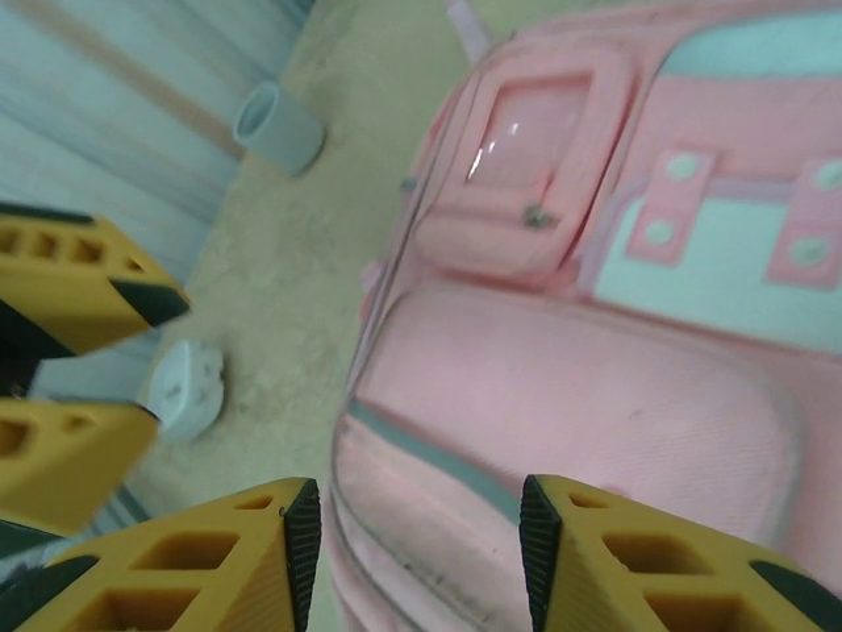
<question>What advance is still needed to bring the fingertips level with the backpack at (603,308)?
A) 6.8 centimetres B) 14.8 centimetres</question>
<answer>B) 14.8 centimetres</answer>
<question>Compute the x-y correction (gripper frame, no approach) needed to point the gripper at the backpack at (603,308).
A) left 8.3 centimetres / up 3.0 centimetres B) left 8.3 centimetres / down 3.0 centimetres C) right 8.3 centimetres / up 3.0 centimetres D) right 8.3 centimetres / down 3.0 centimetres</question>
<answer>D) right 8.3 centimetres / down 3.0 centimetres</answer>
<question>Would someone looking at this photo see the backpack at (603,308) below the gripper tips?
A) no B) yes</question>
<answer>A) no</answer>
